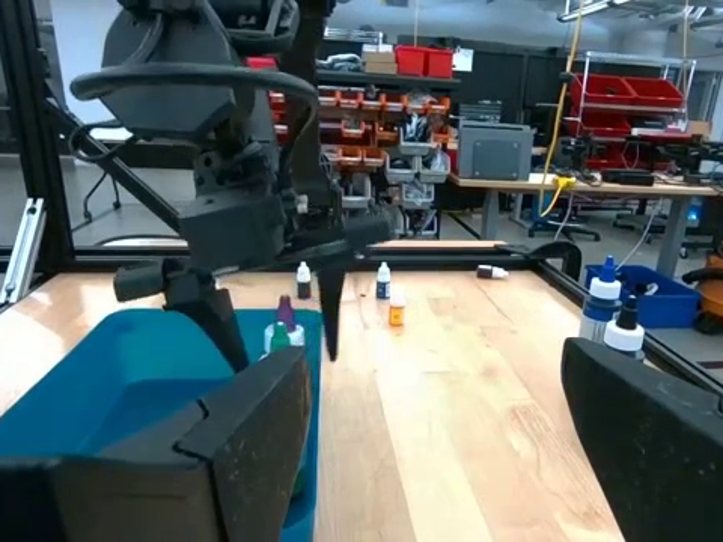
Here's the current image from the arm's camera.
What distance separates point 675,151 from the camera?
roughly 3289 millimetres
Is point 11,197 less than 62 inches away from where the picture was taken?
no
